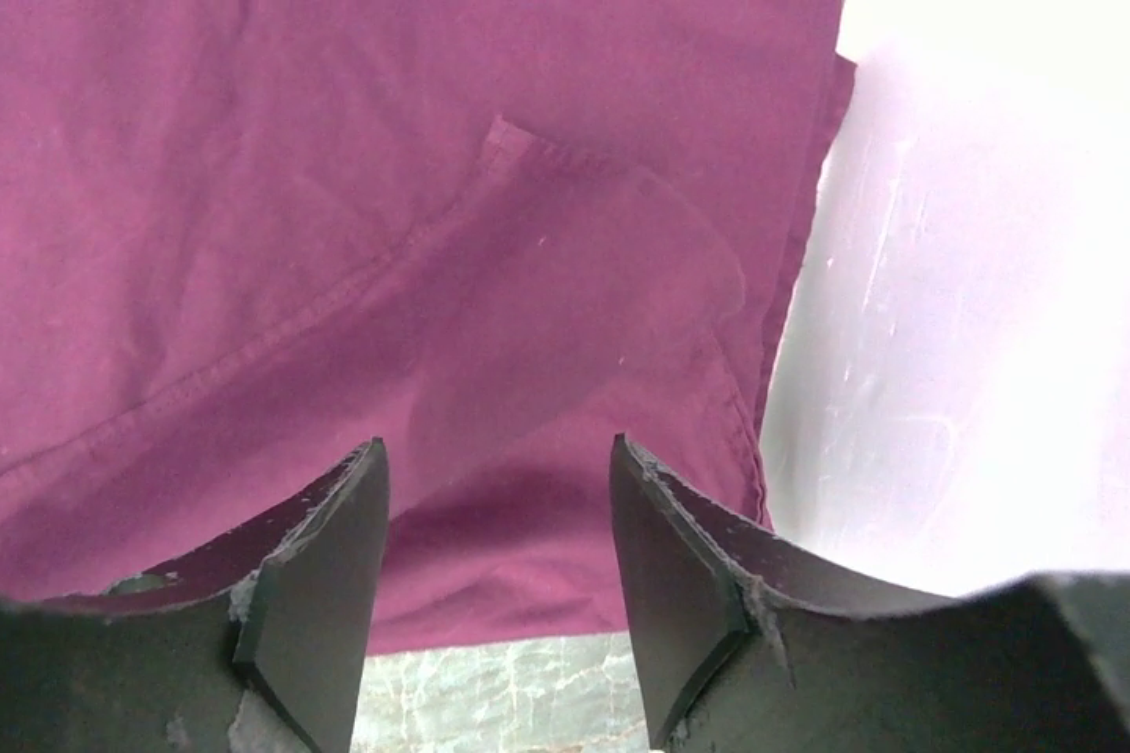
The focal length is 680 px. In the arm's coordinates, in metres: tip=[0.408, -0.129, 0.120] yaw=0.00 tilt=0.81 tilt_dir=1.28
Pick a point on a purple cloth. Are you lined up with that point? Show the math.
Purple cloth: pixel (215, 262)
Spot straight below the gripper: (418, 390)
Error right in the picture: about -0.068 m
Error up in the picture: about 0.046 m
Picture right, in the arm's axes = (cos(yaw), sin(yaw)) = (cos(0.00), sin(0.00)) = (1.000, 0.000)
Picture up, in the arm's axes = (-sin(yaw), cos(yaw)) = (0.000, 1.000)
Move = error right * picture right + error up * picture up = -0.068 * (1.000, 0.000) + 0.046 * (0.000, 1.000) = (-0.068, 0.046) m
New position = tip + move = (0.408, -0.129) + (-0.068, 0.046) = (0.340, -0.083) m
Length of the move = sqrt((-0.068)^2 + 0.046^2) = 0.082 m
Lined up (within 0.02 m)? 0.082 >= 0.02, so no
